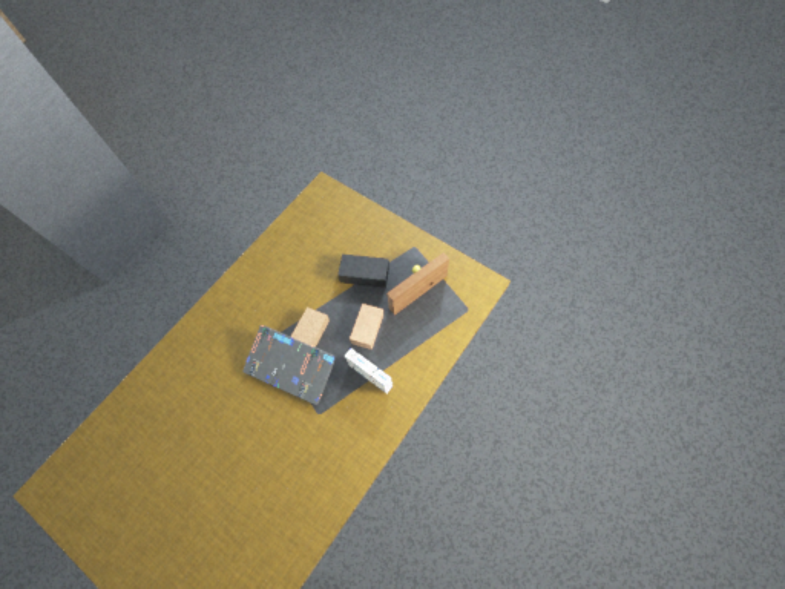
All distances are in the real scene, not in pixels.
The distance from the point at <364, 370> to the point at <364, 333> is 97mm.
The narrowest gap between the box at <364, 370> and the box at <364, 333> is 29mm.
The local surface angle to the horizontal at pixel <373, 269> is 0°.
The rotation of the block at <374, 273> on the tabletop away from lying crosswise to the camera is 8°.
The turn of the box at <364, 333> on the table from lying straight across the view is 73°.
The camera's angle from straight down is 25°.
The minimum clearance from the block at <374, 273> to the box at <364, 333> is 59mm.
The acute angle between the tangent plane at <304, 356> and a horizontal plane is 22°.
